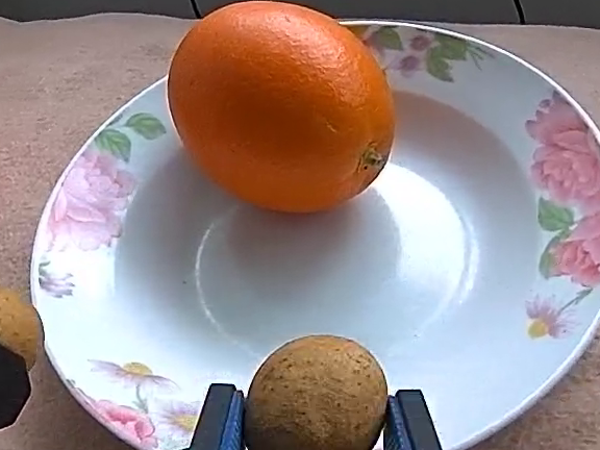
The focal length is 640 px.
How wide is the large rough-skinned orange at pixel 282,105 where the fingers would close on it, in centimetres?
Something like 7.0cm.
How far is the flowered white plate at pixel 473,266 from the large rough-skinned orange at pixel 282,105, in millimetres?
roughly 74mm
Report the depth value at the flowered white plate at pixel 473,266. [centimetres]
That's 19.1cm.
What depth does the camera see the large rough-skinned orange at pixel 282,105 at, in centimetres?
Maybe 17.7cm.
